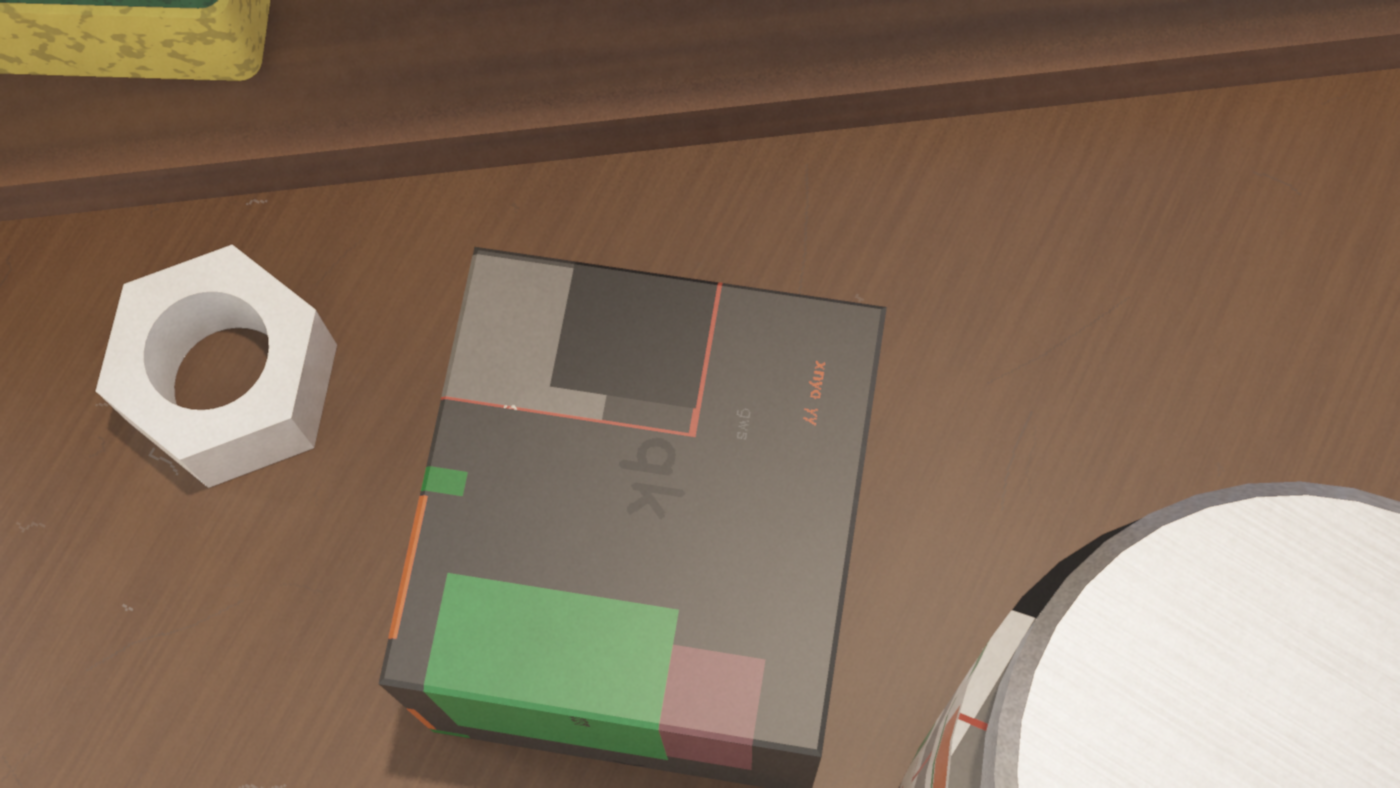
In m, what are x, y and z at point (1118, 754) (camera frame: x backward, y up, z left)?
(-0.179, -0.035, -0.040)

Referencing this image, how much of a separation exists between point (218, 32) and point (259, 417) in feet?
0.207

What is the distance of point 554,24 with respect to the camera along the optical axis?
322 millimetres

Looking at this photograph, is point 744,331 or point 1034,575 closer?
point 744,331

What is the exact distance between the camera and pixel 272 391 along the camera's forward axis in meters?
0.298

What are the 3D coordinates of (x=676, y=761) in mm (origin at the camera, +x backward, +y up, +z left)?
(-279, -55, 4)

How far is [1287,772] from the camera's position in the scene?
178 mm

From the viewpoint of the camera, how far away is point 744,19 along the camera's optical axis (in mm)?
321

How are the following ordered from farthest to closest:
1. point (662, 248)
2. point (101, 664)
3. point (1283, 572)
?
point (662, 248) > point (101, 664) > point (1283, 572)

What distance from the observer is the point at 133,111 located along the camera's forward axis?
12.54 inches

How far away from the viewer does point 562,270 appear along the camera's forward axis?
269 millimetres

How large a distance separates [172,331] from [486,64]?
0.069 m

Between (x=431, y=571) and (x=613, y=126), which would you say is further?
(x=613, y=126)

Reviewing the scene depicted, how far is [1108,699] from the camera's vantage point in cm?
18.1

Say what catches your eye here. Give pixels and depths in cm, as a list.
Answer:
- nut [187, 318]: 31.0 cm

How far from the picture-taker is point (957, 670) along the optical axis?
11.76 inches

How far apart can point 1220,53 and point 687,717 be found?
0.151 meters

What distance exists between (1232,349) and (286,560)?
0.530 ft
